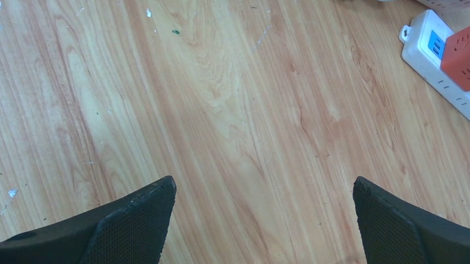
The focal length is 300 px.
Operator: Is the white power strip less than 8 in from the gripper's fingertips?
Robot: No
Operator: Distance, please: fingertips to the cube at pixel (466, 67). (in inches) Number only.
Robot: 13.6
